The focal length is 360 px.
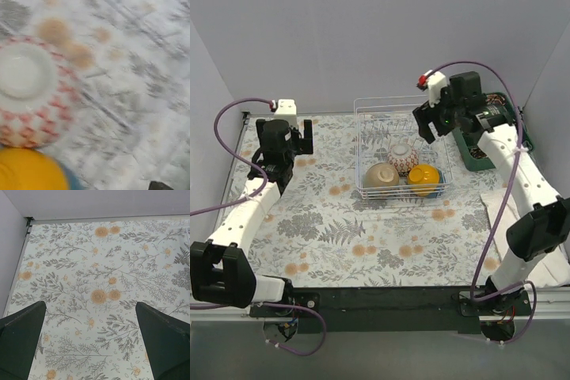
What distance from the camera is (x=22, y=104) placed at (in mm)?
323

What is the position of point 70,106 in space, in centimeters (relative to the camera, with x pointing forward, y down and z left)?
(34.9, 1.1, 2.4)

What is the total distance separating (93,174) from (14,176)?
0.401 ft

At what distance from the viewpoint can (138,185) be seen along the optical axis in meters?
0.43

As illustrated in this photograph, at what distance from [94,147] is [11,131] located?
0.401ft

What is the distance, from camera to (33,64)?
0.34 metres

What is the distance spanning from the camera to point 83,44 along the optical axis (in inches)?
17.41

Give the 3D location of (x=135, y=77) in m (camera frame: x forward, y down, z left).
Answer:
(0.450, -0.021, -0.048)

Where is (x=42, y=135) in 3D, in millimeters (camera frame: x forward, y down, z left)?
(345, 39, 51)

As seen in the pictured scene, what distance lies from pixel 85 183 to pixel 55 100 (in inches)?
5.06

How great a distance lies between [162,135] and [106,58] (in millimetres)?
115

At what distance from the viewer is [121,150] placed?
43.0cm

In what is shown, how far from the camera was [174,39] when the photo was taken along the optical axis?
470mm

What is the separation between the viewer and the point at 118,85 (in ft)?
1.46

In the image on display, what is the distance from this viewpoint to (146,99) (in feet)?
1.47

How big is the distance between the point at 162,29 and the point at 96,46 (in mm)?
88

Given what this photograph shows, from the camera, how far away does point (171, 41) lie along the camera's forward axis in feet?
1.54

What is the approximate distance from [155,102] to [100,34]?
4.17 inches
